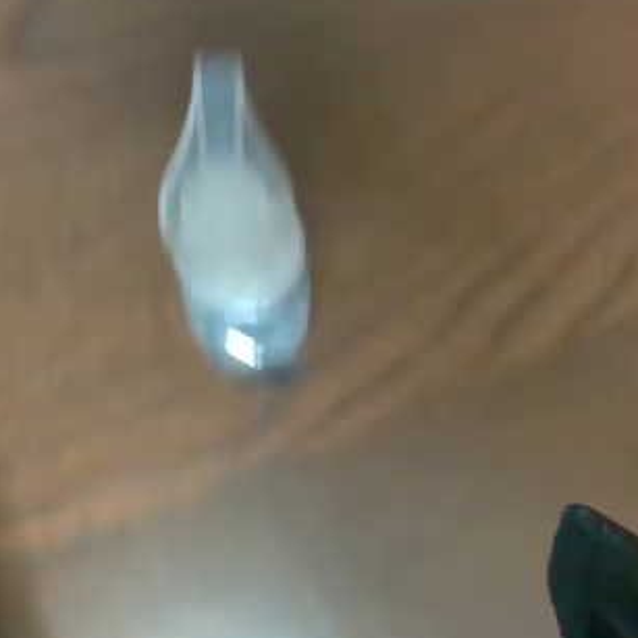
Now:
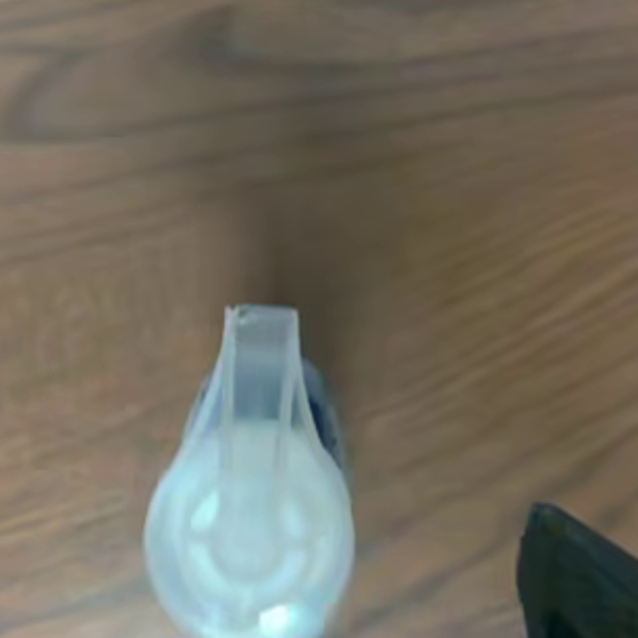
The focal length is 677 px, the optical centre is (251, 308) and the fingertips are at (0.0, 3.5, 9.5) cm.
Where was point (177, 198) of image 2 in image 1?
[156, 90]
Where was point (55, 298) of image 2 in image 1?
[67, 184]
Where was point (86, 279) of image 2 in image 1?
[90, 166]
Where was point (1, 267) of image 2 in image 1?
[17, 165]
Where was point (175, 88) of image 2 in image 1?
out of view
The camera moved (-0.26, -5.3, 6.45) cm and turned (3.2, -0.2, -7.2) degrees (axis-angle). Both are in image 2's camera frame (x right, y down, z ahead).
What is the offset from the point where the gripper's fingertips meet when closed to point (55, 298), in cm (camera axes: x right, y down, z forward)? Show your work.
In image 1: (67, 184)
Lens distortion: small
Without the rotation = (67, 184) rotated by (-3.2, 0.2, 7.2) degrees = (86, 201)
Parallax in y = 201 - 298 = -97 px
Pixels from centre = 201 - 308 = -107 px
Depth = (focal length × move down - pixels from centre × move ahead) / parallax = (677 × (-5.3) - (-107) × 6.45) / (-97) = (-3588.1 - (-690.15)) / (-97) = -2897.95 / (-97) = 29.9 cm
Right of the camera = (x - centre x) × depth / focal length = (55 - 251) × 29.9 / 677 = -8.7 cm
Down from the camera = (y - centre y) × depth / focal length = (298 - 308) × 29.9 / 677 = -0.4 cm
From the fingertips = (right, down, depth) - fingertips = (-8.7, -0.4, 29.9) - (0.0, 3.5, 9.5) = (-8.7, -3.9, 20.4) cm
Between the fingers? no
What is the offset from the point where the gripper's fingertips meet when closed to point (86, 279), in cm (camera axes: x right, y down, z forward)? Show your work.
In image 1: (90, 166)
Lens distortion: small
Without the rotation = (90, 166) rotated by (-3.2, 0.2, 7.2) degrees = (111, 186)
Parallax in y = 186 - 279 = -93 px
Pixels from centre = 186 - 308 = -122 px
Depth = (focal length × move down - pixels from centre × move ahead) / parallax = (677 × (-5.3) - (-122) × 6.45) / (-93) = (-3588.1 - (-786.9)) / (-93) = -2801.2 / (-93) = 30.1 cm
Right of the camera = (x - centre x) × depth / focal length = (86 - 251) × 30.1 / 677 = -7.3 cm
Down from the camera = (y - centre y) × depth / focal length = (279 - 308) × 30.1 / 677 = -1.3 cm
From the fingertips = (right, down, depth) - fingertips = (-7.3, -1.3, 30.1) - (0.0, 3.5, 9.5) = (-7.3, -4.8, 20.6) cm
Between the fingers? no
